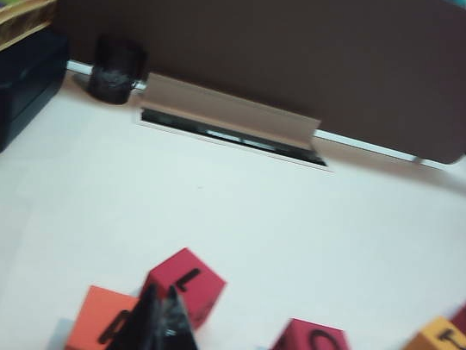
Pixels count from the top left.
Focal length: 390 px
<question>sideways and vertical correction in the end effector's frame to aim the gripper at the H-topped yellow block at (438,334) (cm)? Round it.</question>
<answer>24 cm right, 27 cm down</answer>
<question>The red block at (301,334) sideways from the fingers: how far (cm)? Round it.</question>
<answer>9 cm right</answer>
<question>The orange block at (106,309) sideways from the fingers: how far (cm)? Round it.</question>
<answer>6 cm left</answer>
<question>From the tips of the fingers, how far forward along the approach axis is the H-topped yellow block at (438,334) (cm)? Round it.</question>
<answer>approx. 18 cm</answer>
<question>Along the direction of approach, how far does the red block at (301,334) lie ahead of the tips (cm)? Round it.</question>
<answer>approx. 14 cm</answer>
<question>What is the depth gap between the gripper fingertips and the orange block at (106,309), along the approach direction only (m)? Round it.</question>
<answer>approx. 0.12 m</answer>
